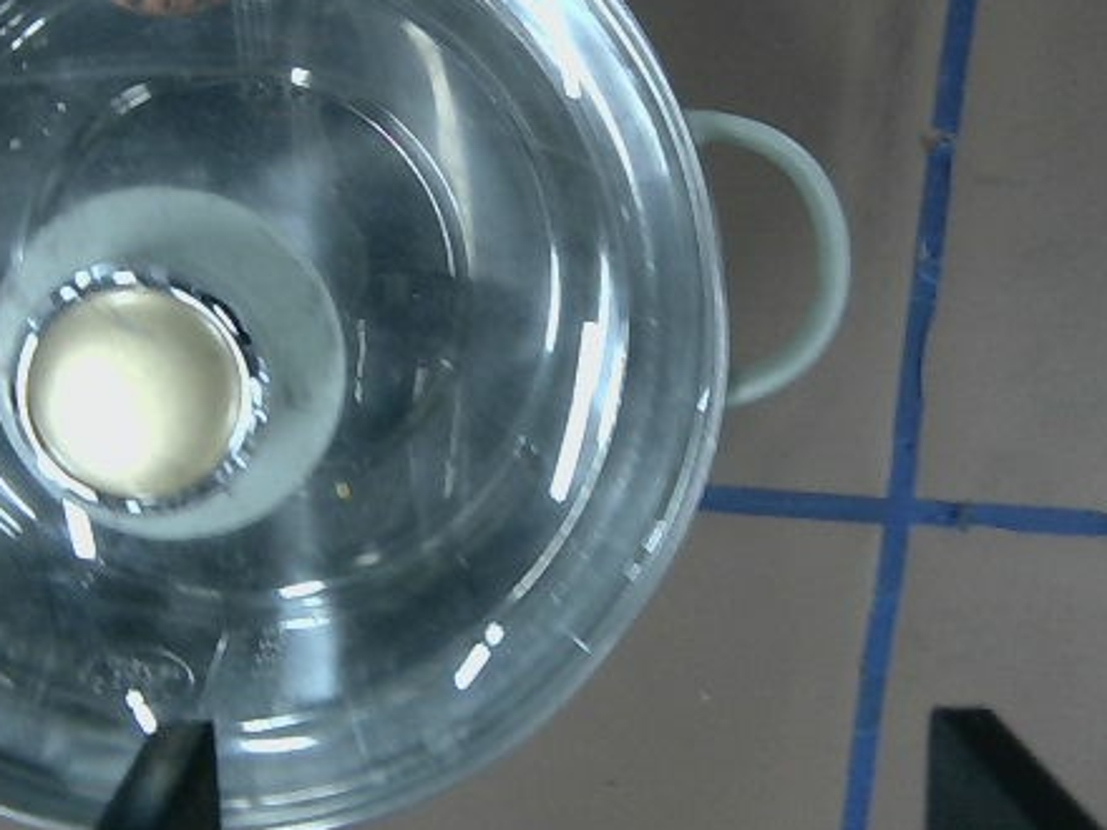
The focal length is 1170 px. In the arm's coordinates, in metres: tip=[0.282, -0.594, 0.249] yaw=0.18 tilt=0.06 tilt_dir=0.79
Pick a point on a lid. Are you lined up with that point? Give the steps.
Lid: pixel (197, 285)
Spot straight below the gripper: (494, 487)
Error right in the image ≈ -0.059 m
Error up in the image ≈ 0.062 m
Image right, in the arm's axes = (cos(yaw), sin(yaw)) = (cos(0.18), sin(0.18)) = (0.984, 0.179)
Image up, in the arm's axes = (-sin(yaw), cos(yaw)) = (-0.179, 0.984)
Move = error right × image right + error up × image up = -0.059 × (0.984, 0.179) + 0.062 × (-0.179, 0.984) = (-0.069, 0.050) m
Goal = tip + move = (0.282, -0.594) + (-0.069, 0.050) = (0.213, -0.544) m
Length of the move = √((-0.069)² + 0.050²) = 0.085 m
Lined up (within 0.02 m)? 0.085 ≥ 0.02, so no
